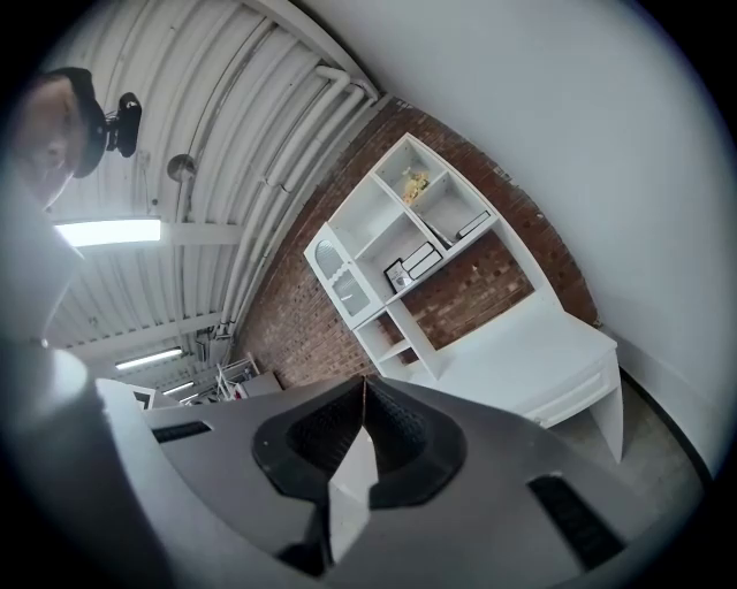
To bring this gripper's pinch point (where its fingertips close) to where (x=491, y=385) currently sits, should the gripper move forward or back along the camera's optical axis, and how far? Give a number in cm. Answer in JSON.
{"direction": "forward", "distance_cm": 45.0}

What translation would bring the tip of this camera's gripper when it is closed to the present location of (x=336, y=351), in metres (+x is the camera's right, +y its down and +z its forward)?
(-0.297, 0.519, 1.533)

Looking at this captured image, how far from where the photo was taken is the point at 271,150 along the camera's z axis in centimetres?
118.9

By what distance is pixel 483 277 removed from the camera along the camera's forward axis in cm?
93.9

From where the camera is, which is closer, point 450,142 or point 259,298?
point 450,142

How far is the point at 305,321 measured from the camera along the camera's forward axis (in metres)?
1.807

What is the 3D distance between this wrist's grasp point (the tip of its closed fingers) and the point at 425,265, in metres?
0.752

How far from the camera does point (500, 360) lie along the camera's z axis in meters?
0.644

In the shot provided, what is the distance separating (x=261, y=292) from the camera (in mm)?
2200

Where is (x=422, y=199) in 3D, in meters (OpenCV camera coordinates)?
(0.277, -0.480, 0.809)

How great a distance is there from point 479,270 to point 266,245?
6.578 ft

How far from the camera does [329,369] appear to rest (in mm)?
1734

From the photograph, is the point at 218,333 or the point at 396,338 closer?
the point at 396,338

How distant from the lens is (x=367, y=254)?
1058 mm

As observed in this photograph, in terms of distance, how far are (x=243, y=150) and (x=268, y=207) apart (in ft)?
1.888

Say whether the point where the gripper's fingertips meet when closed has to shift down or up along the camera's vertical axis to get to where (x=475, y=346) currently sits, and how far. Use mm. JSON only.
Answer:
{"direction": "down", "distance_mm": 267}

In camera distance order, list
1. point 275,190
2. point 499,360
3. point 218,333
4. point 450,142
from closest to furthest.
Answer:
point 499,360
point 450,142
point 275,190
point 218,333

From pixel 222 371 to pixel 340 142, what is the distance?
11.434ft

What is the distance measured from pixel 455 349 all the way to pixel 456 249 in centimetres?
62.9

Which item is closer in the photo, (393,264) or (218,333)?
(393,264)

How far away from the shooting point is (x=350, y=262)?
1.009m

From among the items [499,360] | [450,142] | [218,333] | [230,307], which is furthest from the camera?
[218,333]

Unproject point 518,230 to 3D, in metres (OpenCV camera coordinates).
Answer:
(0.874, -0.362, 0.791)

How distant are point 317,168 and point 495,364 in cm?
183.5

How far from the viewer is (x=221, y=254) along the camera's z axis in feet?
5.947

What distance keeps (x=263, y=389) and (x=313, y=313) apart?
1.558 meters

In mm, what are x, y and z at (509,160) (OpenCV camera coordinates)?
(760, -714, 641)
